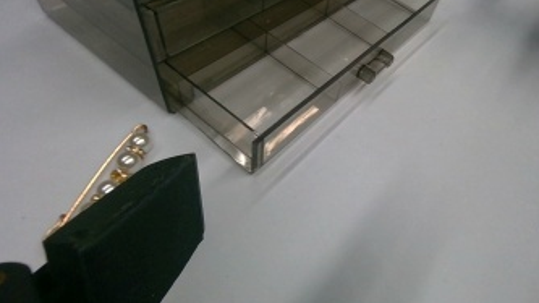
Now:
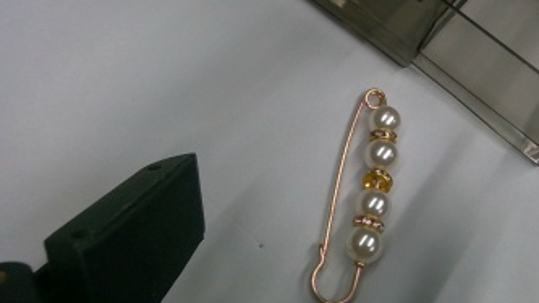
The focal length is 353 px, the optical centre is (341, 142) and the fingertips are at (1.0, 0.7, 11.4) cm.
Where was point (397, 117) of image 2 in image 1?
[146, 140]
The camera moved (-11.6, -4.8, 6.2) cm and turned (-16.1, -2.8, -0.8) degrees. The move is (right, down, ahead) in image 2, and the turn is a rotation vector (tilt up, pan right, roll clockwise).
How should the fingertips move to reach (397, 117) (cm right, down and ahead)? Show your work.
Match in image 1: (146, 140)
Lens distortion: small
Corrected for the turn = (146, 140) rotated by (16.1, 2.8, 0.8) degrees = (161, 37)
Disparity in x = 161 - 397 = -236 px
Pixels from centre = 161 - 341 = -180 px
Depth = (focal length * move right - pixels from centre * move ahead) / disparity = (353 * (-11.6) - (-180) * 6.2) / (-236) = (-4094.8 - (-1116)) / (-236) = -2978.8 / (-236) = 12.6 cm
Right of the camera = (x - centre x) * depth / focal length = (397 - 341) * 12.6 / 353 = 2.0 cm
Down from the camera = (y - centre y) * depth / focal length = (117 - 142) * 12.6 / 353 = -0.9 cm
From the fingertips = (right, down, depth) - fingertips = (2.0, -0.9, 12.6) - (1.0, 0.7, 11.4) = (1.0, -1.6, 1.2) cm
Between the fingers? no
